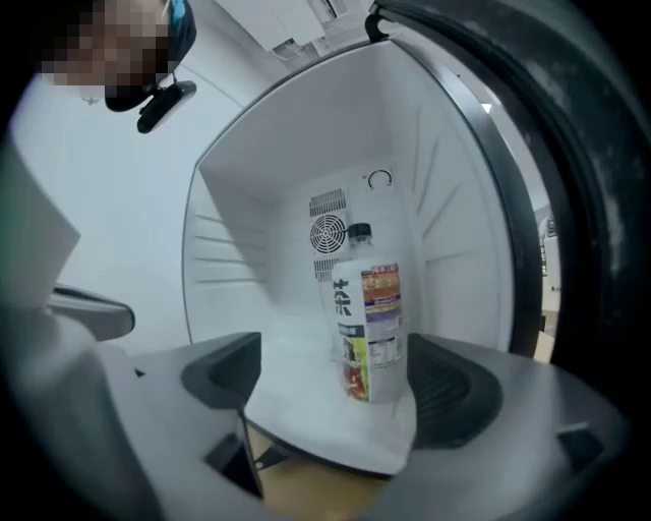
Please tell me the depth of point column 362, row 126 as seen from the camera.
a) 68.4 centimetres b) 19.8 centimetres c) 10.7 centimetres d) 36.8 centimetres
b)
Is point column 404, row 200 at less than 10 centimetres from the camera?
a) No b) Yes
a)
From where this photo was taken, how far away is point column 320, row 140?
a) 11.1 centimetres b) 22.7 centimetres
b)
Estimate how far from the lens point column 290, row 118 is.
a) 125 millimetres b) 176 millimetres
b)
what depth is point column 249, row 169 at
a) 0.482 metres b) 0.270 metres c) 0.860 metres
b)
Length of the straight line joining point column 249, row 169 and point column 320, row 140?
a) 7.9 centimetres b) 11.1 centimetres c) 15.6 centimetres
c)
